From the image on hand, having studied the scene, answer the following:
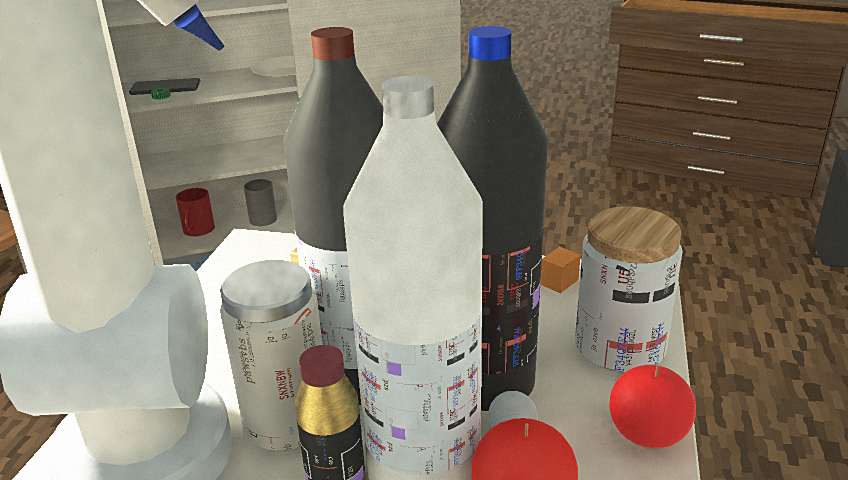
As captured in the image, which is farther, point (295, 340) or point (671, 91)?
point (671, 91)

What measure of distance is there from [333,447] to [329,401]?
38 millimetres

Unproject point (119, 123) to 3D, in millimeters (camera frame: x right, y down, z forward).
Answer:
(-192, -74, 487)

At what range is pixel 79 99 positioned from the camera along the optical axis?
0.452 meters

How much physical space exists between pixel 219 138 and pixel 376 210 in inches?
61.05

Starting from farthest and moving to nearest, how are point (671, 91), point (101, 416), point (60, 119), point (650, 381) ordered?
point (671, 91), point (650, 381), point (101, 416), point (60, 119)

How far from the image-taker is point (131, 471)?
0.563 metres

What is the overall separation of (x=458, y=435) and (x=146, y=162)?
4.916 ft

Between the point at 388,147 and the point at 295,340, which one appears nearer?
the point at 388,147

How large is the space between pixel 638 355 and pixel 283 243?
17.24 inches

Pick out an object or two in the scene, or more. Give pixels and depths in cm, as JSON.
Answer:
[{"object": "jar", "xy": [627, 287], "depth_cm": 64.4}, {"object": "bottle", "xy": [416, 294], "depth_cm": 46.8}]

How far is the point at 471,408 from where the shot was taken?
1.765ft

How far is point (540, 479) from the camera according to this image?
0.515 m

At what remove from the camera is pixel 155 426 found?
0.565 metres

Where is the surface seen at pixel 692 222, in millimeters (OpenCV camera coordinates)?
(787, -51, 2262)

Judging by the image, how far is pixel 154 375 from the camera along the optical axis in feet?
1.687

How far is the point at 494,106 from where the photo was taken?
0.539 meters

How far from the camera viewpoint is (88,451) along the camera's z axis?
577mm
